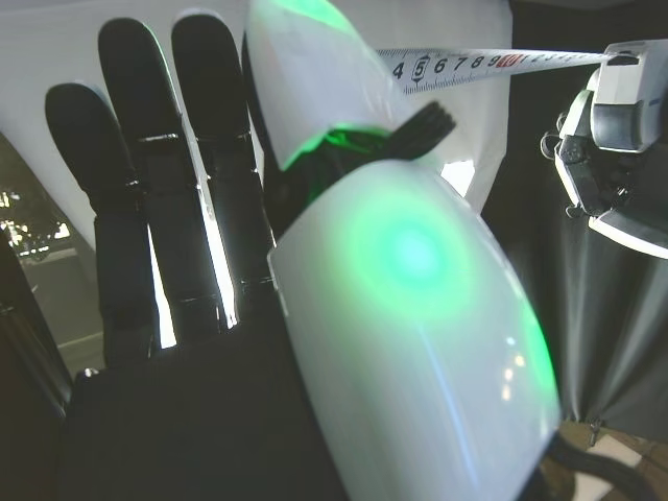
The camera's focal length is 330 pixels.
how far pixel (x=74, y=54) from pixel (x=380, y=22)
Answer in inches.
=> about 15.2 in
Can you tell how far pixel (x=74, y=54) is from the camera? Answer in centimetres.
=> about 30.4 cm
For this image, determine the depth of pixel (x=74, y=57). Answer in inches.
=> about 12.0 in
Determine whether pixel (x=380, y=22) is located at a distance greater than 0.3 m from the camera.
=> yes
